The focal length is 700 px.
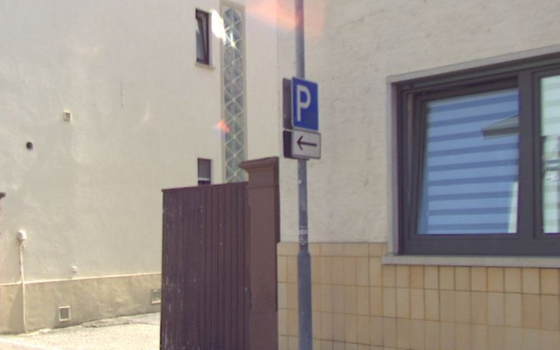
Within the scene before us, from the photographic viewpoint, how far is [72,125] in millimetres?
12365

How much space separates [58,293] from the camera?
38.5ft

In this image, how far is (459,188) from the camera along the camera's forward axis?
236 inches

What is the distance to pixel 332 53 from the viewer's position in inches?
258

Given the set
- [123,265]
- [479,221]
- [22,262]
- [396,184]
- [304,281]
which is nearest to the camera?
[479,221]

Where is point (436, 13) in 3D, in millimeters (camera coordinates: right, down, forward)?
(1214, -1234, 5996)

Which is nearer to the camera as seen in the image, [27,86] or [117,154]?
[27,86]

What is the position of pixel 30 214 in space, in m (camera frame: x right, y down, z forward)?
(-4.26, 0.63, 11.45)

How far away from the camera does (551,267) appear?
5.37 meters

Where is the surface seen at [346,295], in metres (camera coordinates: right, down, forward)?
(0.58, 1.05, 6.34)

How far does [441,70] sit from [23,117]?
765 centimetres

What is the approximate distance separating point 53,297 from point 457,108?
8013mm

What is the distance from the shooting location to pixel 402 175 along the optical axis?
620 centimetres

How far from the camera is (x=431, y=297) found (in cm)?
588

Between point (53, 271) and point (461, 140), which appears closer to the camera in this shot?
point (461, 140)

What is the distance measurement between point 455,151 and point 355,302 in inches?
58.7

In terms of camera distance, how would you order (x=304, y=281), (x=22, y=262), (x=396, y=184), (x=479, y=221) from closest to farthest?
(x=479, y=221), (x=396, y=184), (x=304, y=281), (x=22, y=262)

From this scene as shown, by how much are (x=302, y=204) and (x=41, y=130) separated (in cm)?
678

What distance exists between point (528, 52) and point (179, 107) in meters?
9.98

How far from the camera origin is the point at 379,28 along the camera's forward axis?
6.26 metres

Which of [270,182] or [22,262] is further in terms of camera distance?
[22,262]

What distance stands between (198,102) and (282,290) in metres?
9.18

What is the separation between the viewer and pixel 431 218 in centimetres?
595
